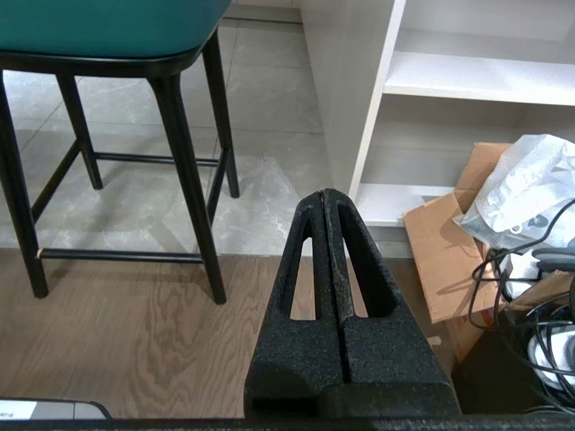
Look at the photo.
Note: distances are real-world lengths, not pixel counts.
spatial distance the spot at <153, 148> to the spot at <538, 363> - 1183 mm.
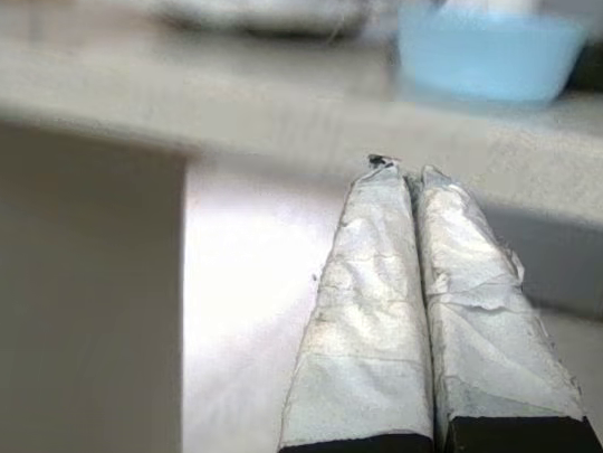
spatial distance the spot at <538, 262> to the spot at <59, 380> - 1516 mm.
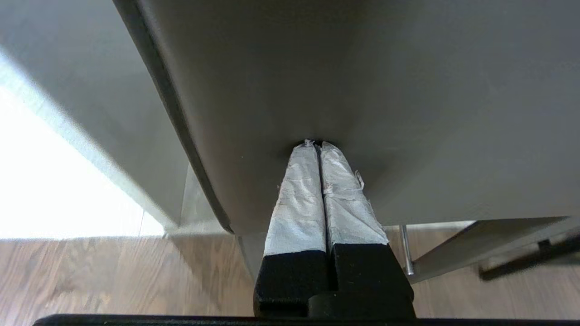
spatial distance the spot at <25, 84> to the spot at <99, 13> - 169 mm.
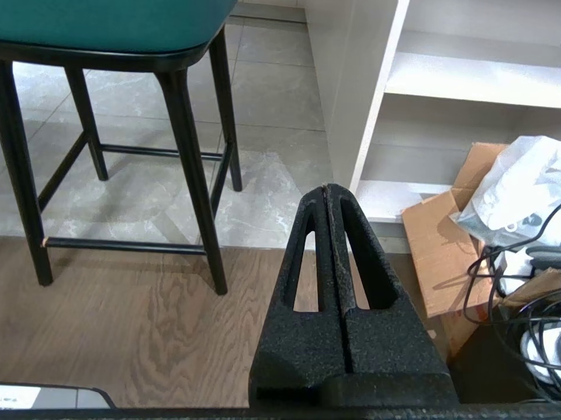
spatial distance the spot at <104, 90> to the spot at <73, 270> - 904 mm.
